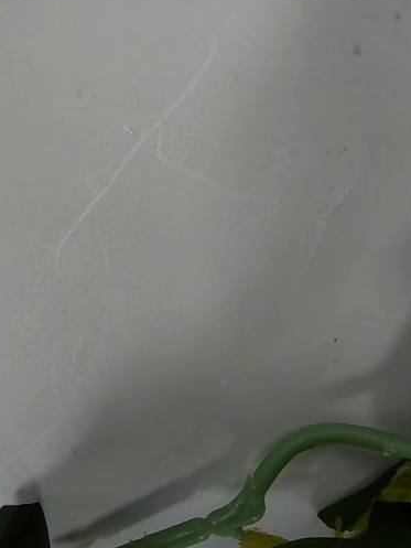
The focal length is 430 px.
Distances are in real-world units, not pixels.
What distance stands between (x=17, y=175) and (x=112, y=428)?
2.16 inches

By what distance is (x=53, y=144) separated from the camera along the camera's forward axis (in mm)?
72

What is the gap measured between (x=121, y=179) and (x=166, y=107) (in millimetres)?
14

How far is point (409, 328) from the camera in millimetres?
89

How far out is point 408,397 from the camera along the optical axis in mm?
96

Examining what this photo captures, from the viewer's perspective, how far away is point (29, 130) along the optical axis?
71 millimetres

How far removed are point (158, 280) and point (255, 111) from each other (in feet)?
0.110

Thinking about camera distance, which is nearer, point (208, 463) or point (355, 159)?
point (355, 159)

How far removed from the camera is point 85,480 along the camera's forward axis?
0.097 m

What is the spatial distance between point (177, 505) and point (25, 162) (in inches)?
3.30

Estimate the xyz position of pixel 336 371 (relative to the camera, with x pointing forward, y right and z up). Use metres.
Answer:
(0.092, 0.028, -0.021)

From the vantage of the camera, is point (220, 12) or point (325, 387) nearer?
point (220, 12)

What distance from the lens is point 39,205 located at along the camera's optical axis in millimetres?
75

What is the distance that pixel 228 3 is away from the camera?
67mm

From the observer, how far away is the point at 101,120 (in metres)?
0.071

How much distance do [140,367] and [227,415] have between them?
0.022 metres

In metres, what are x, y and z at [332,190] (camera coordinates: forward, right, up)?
(0.078, 0.022, 0.015)

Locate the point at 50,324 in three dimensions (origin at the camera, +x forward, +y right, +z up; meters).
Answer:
(0.083, -0.030, -0.010)

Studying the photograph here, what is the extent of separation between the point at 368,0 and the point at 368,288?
48 mm

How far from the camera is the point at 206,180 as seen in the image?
7.6 centimetres

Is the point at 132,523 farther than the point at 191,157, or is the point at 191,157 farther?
the point at 132,523
